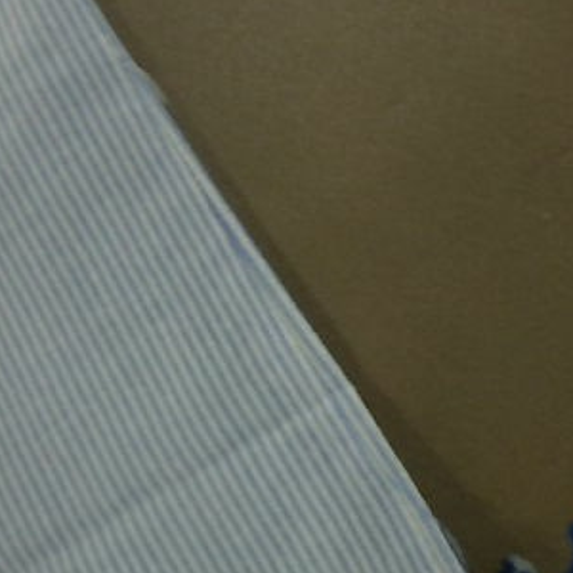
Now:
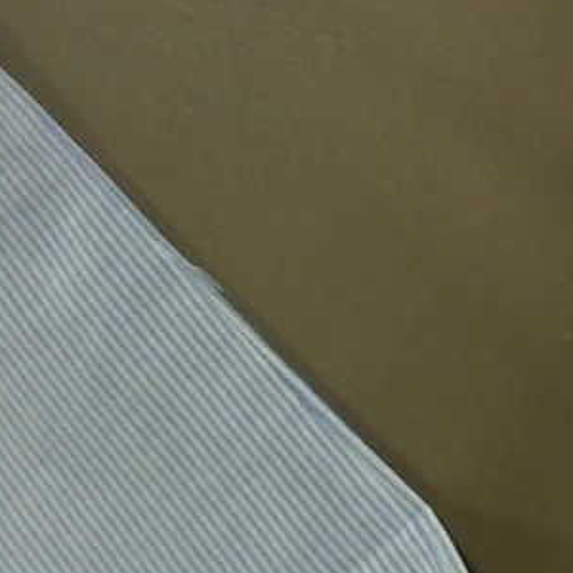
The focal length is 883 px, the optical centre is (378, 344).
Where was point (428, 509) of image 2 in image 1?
[351, 385]
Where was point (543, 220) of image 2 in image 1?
[543, 80]
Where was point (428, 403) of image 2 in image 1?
[374, 266]
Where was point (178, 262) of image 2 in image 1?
[122, 63]
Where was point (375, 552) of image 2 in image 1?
[281, 425]
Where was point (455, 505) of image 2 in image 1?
[382, 385]
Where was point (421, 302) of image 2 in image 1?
[387, 151]
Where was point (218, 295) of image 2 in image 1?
[160, 106]
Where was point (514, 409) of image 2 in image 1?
[469, 288]
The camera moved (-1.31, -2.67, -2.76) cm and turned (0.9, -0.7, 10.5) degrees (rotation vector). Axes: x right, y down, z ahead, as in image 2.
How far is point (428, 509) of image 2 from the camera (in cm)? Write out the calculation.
Match in image 1: (351, 385)
Lens distortion: small
Corrected for the turn = (351, 385) rotated by (-0.9, 0.7, -10.5) degrees = (371, 402)
Shift in y = 402 - 509 = -107 px
Pixels from centre = 402 - 344 = 58 px
Depth = (focal length · move down - pixels from centre · move ahead) / shift = (883 · (-2.67) - 58 · (-2.76)) / (-107) = (-2357.61 - (-160.08)) / (-107) = -2197.53 / (-107) = 20.5 cm
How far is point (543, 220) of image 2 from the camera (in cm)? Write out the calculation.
Match in image 1: (543, 80)
Lens distortion: small
Corrected for the turn = (543, 80) rotated by (-0.9, 0.7, -10.5) degrees = (504, 68)
Shift in y = 68 - 220 = -152 px
Pixels from centre = 68 - 344 = -276 px
Depth = (focal length · move down - pixels from centre · move ahead) / shift = (883 · (-2.67) - (-276) · (-2.76)) / (-152) = (-2357.61 - 761.76) / (-152) = -3119.37 / (-152) = 20.5 cm
